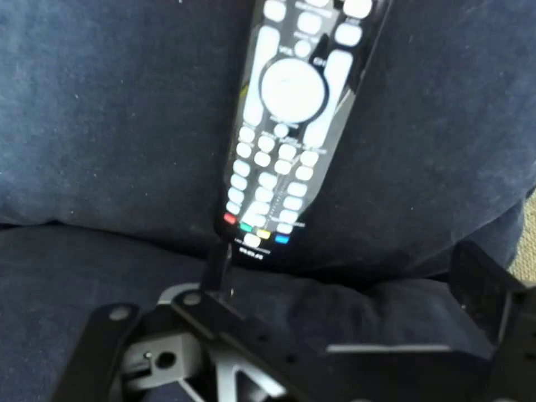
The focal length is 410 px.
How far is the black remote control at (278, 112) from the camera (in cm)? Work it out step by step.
Real span ≈ 4.6 cm
Endpoints: (240, 98), (340, 136)
Apparent span = √((340 - 240)² + (136 - 98)²) = 107 px
Depth = focal length · real span / apparent span = 410 · 4.6 / 107 = 17.6 cm
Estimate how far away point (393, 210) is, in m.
0.23
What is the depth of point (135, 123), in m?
0.20
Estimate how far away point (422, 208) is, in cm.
22.9
